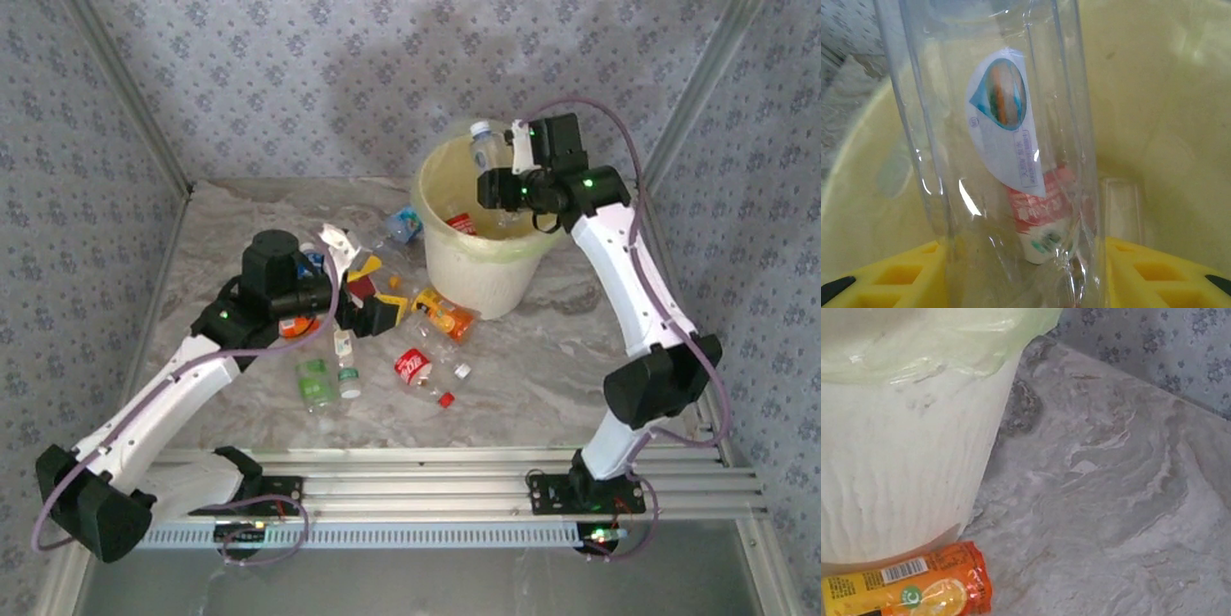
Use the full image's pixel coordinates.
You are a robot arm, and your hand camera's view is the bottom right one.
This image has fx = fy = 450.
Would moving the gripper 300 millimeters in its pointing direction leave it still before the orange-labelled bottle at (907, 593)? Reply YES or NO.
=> NO
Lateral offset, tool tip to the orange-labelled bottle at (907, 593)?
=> Best guess: 98 millimeters to the left.
